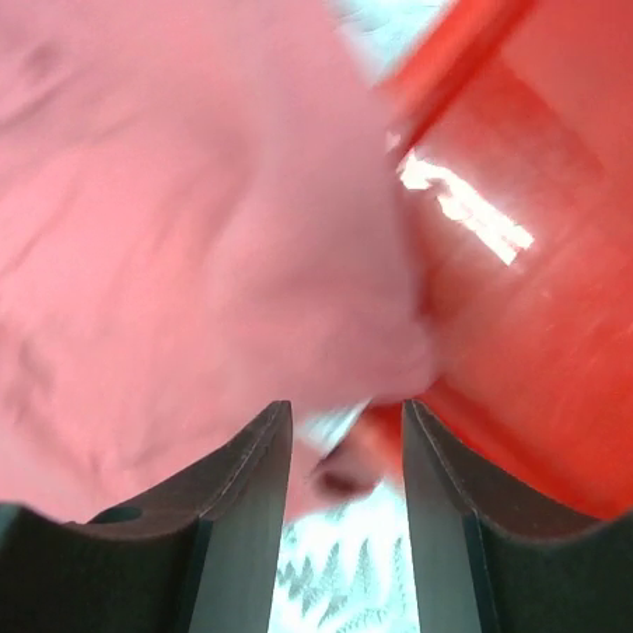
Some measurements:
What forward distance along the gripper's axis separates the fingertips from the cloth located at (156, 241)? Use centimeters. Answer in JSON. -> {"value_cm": 14.3}
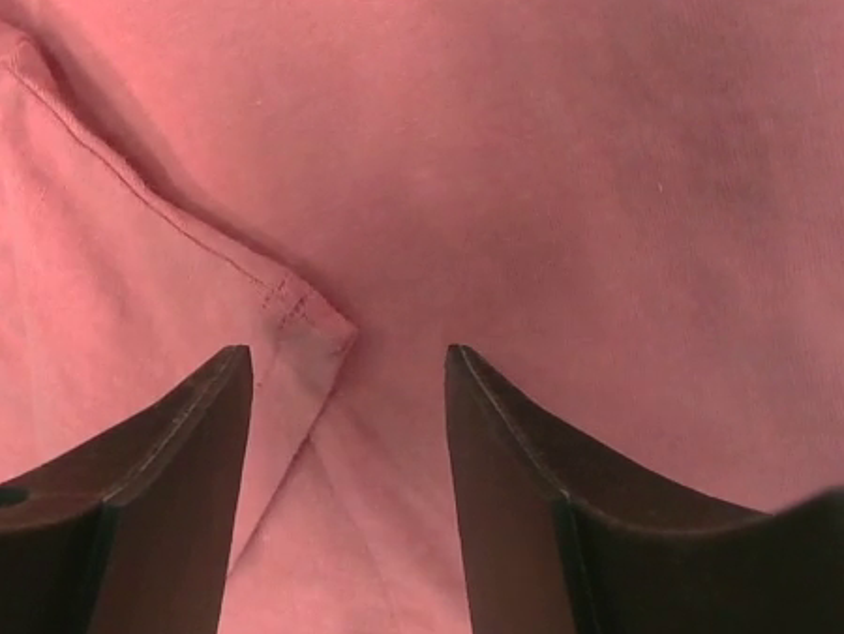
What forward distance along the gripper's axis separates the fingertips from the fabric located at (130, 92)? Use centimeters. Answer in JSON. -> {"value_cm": 5.5}
